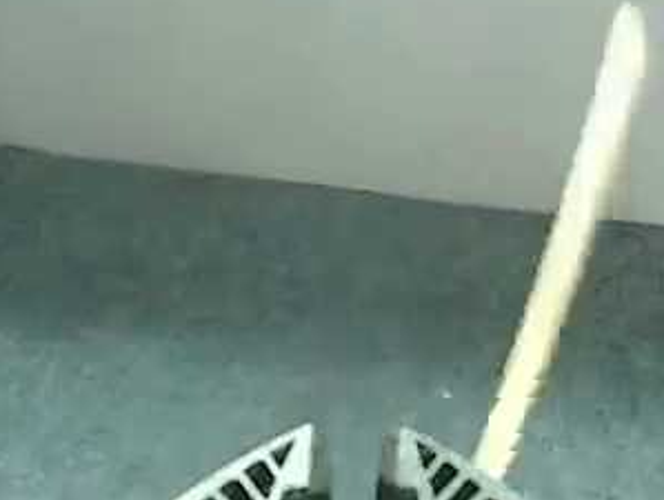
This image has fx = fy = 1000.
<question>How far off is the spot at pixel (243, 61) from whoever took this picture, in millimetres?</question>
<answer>524 millimetres or so.</answer>
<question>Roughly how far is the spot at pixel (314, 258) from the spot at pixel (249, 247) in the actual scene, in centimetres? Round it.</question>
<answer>Roughly 5 centimetres.</answer>
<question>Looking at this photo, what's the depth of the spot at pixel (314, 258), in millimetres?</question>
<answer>537 millimetres, roughly.</answer>
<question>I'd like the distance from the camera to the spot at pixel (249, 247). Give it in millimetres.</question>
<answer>566 millimetres from the camera.</answer>
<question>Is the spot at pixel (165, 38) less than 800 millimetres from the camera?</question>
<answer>Yes.</answer>
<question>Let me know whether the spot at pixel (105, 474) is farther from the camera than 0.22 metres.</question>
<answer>Yes.</answer>
